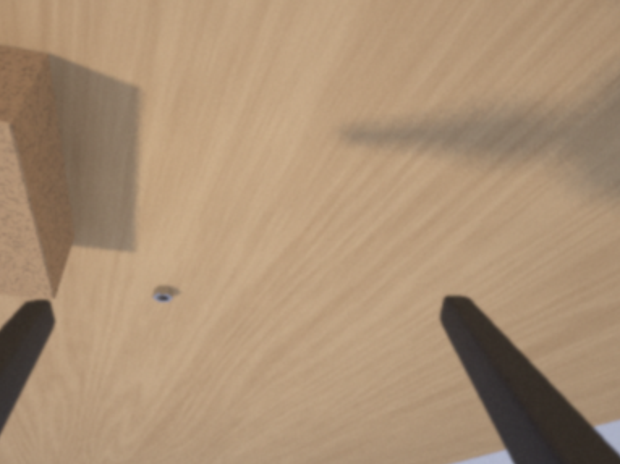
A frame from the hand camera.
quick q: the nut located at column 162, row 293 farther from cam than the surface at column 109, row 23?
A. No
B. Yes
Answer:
B
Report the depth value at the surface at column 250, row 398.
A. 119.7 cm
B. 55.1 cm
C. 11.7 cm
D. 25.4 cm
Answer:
B
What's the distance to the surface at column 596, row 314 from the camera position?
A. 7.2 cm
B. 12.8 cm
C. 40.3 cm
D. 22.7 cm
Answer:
C
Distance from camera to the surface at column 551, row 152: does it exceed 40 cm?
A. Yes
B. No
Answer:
B
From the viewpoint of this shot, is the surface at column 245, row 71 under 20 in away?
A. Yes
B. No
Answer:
A
